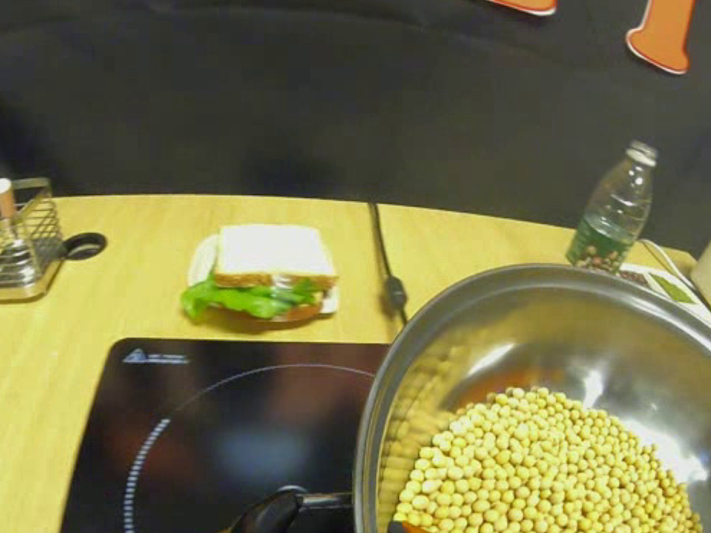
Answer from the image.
camera range to the spot at <338, 175>:
65.0 cm.
d(the spot at <529, 197>, the spot at <293, 295>):
49.6 cm.
line length the spot at <578, 484> to the spot at <345, 178>:
55.4 cm.
deeper of the spot at <677, 487> and the spot at <529, 197>:
The spot at <529, 197>.
range to the spot at <578, 484>:
17.7 cm.
the spot at <293, 295> observed depth:
38.3 cm.
the spot at <677, 487> distance from the spot at <599, 76>:
66.5 cm.
